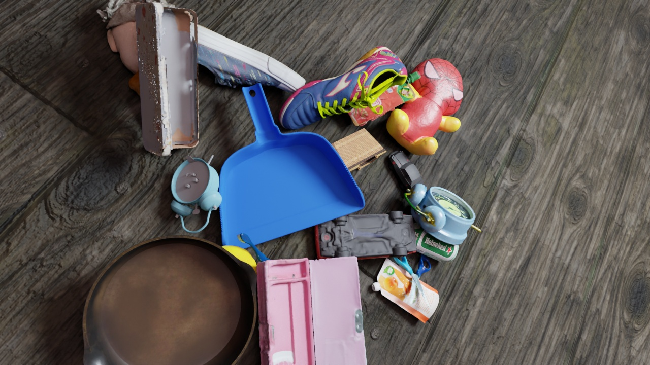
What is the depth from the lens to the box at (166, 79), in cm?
70.9
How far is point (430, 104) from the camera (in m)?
0.90
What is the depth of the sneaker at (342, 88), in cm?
82.3
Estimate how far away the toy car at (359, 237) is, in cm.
83.4
